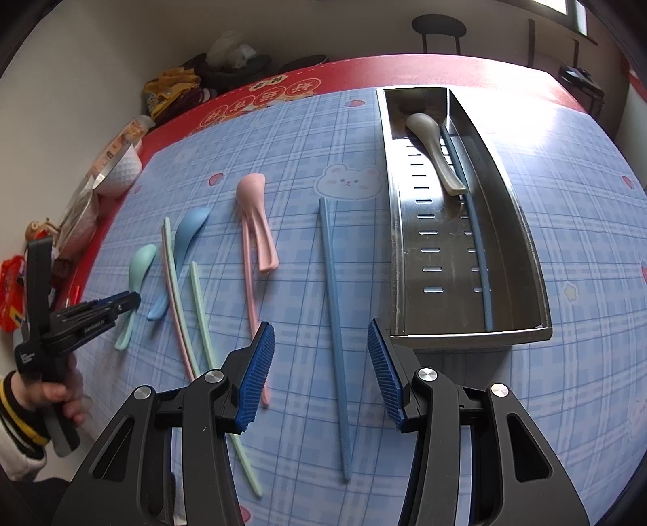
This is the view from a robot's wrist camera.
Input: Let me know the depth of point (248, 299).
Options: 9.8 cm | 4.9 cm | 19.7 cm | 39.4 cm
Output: 19.7 cm
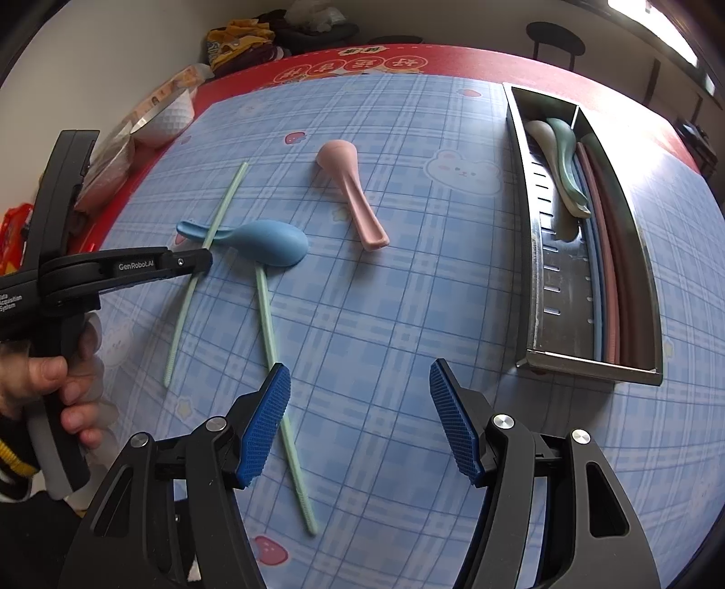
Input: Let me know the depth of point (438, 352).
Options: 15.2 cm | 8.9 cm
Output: 15.2 cm
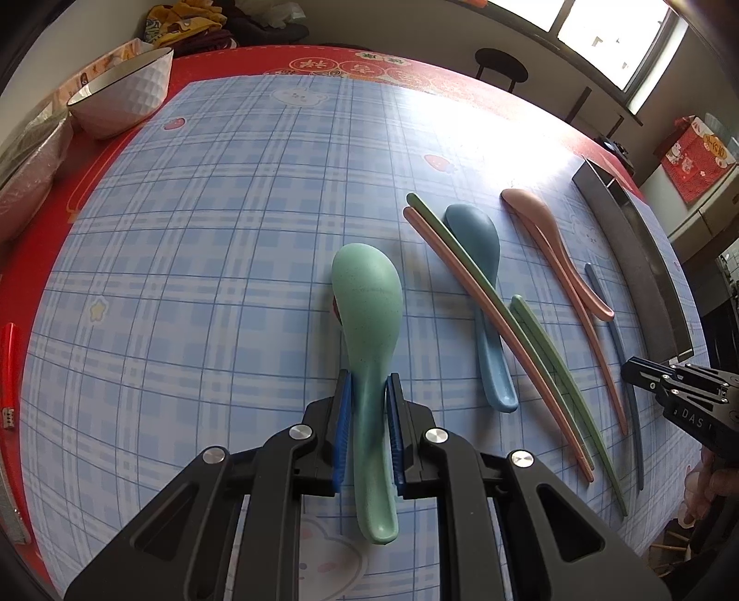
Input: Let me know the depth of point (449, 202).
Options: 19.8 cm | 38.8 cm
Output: 19.8 cm
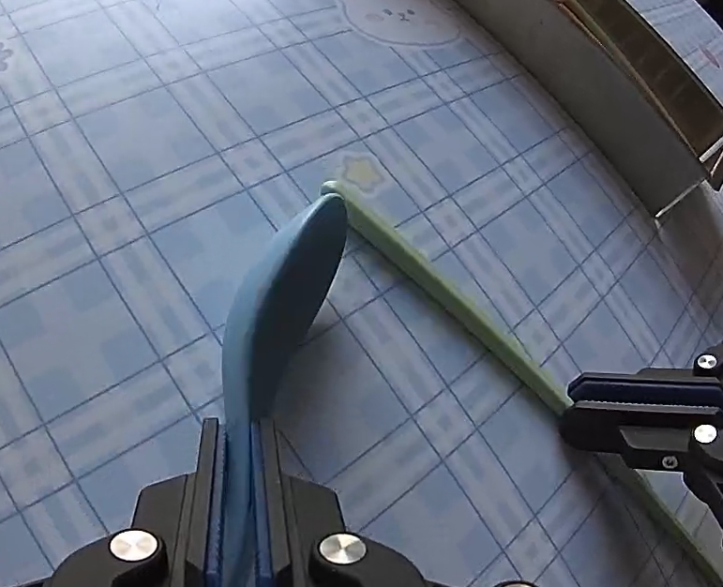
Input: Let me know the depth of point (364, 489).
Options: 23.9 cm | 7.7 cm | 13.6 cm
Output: 13.6 cm
